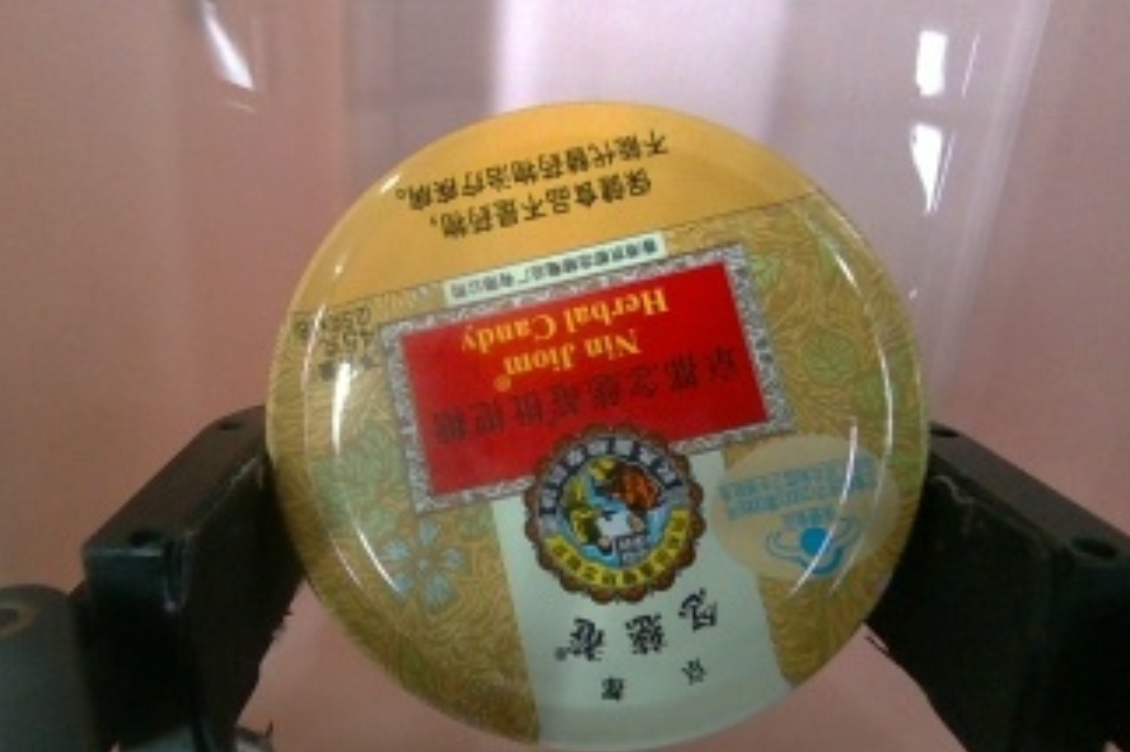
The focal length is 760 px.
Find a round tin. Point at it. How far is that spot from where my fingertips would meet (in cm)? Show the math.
Where the fingertips would meet: at (555, 474), depth ≈ 11.2 cm
Round tin: at (596, 403), depth ≈ 7.9 cm
Ahead = object depth - fingertip depth = 7.9 - 11.2 = -3.3 cm
Right of the fingertips ≈ 0.2 cm
Down from the fingertips ≈ -1.0 cm
Straight-line distance = √(ahead² + right² + down²) = √((-3.3)² + 0.2² + (-1.0)²) = 3.5 cm
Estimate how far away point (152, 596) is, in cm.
6.8
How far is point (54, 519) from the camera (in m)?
0.210
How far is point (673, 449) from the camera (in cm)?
7.9
